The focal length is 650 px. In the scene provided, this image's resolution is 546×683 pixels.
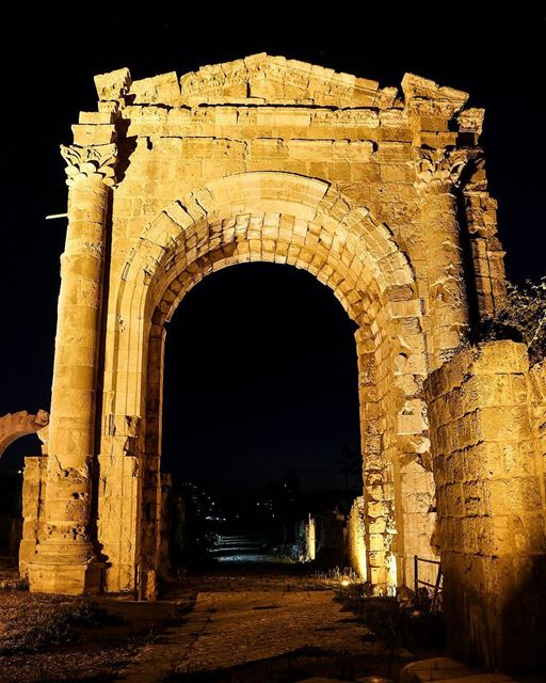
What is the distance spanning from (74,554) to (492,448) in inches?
259

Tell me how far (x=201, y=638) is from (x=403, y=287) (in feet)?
19.8

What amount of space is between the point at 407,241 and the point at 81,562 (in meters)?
6.91

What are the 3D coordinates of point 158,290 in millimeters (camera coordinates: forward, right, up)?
(11734, -2054, 908)

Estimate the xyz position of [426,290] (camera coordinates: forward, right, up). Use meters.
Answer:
(10.38, 2.42, 0.80)

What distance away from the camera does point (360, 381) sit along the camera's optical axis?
41.6 ft

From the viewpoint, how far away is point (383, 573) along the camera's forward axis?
11469 millimetres

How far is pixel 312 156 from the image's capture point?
36.3 ft

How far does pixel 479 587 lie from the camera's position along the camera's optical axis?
173 inches

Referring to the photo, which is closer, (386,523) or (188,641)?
(188,641)

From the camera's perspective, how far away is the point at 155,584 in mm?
10531

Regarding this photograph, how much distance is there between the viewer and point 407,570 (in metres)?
9.39

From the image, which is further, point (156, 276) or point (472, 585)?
point (156, 276)

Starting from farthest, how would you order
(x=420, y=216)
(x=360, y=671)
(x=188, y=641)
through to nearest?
1. (x=420, y=216)
2. (x=188, y=641)
3. (x=360, y=671)

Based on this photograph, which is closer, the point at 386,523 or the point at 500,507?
the point at 500,507

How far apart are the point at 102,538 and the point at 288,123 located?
7316 mm

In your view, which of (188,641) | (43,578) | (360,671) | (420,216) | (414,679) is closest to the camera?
(414,679)

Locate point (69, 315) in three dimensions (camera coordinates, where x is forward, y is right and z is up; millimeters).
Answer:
(9992, -3100, 399)

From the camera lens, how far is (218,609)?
8.87 m

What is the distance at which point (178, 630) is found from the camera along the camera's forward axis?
7391 millimetres

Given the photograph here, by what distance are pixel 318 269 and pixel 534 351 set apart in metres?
8.15

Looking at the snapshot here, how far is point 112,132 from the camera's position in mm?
10797

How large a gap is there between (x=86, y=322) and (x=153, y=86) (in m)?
4.39
